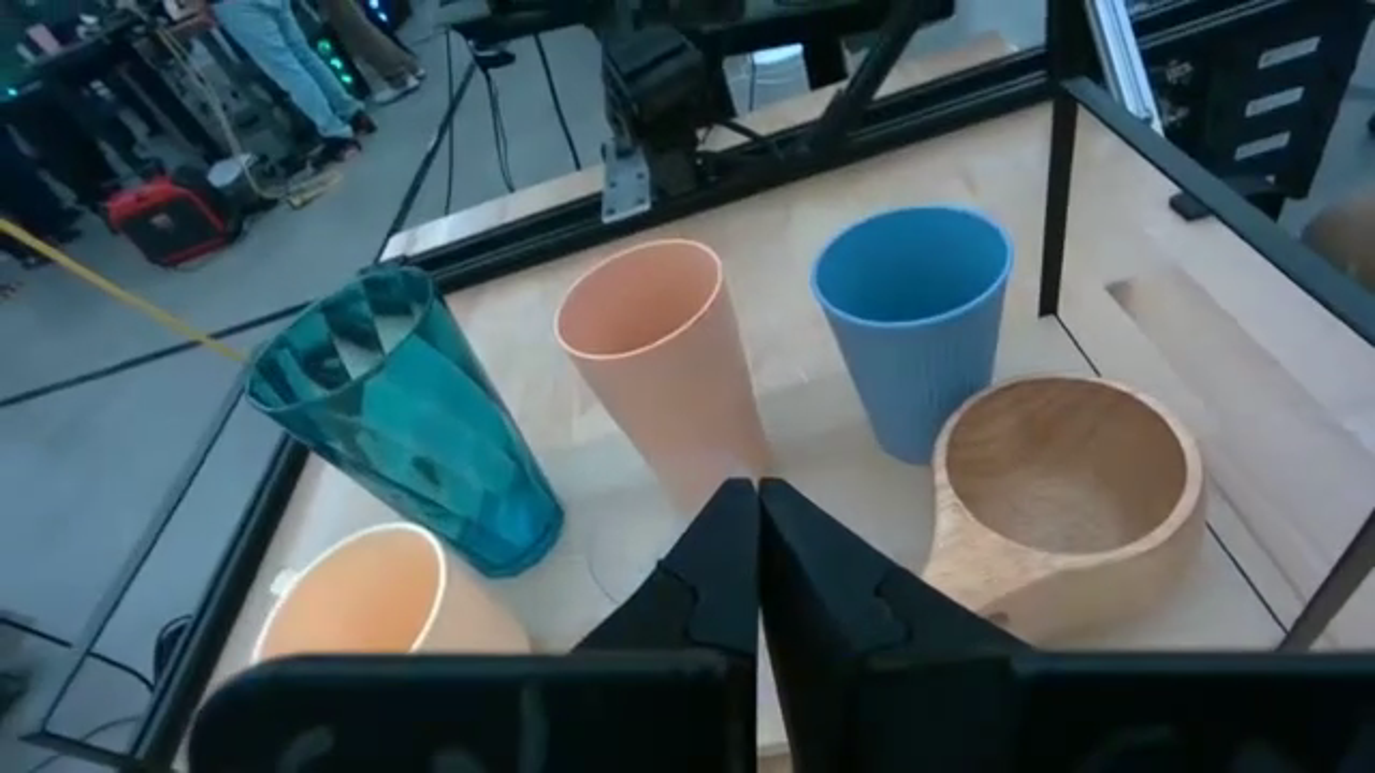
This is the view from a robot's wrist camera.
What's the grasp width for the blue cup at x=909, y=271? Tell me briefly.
Maybe 6.7 centimetres.
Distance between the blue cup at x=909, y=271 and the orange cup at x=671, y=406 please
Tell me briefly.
roughly 13.5 centimetres
